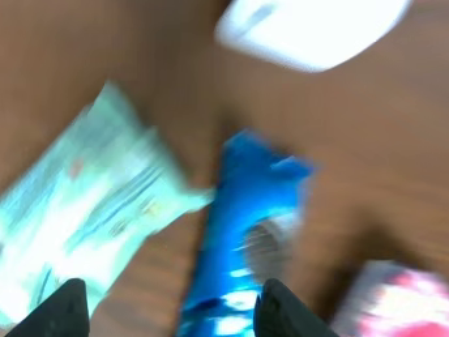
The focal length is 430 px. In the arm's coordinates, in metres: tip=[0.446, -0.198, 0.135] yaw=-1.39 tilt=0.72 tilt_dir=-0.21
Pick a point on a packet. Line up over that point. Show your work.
Packet: pixel (64, 229)
Going straight down, the gripper lands at: (91, 269)
Error right in the image ≈ -0.014 m
Error up in the image ≈ 0.019 m
Image right, in the arm's axes = (cos(yaw), sin(yaw)) = (cos(-1.39), sin(-1.39)) = (0.180, -0.984)
Image up, in the arm's axes = (-sin(yaw), cos(yaw)) = (0.984, 0.180)
Move = error right × image right + error up × image up = -0.014 × (0.180, -0.984) + 0.019 × (0.984, 0.180) = (0.016, 0.017) m
New position = tip + move = (0.446, -0.198) + (0.016, 0.017) = (0.462, -0.181) m
Length of the move = √(0.016² + 0.017²) = 0.023 m
Lined up already (within 0.02 m)? 0.023 ≥ 0.02, so no
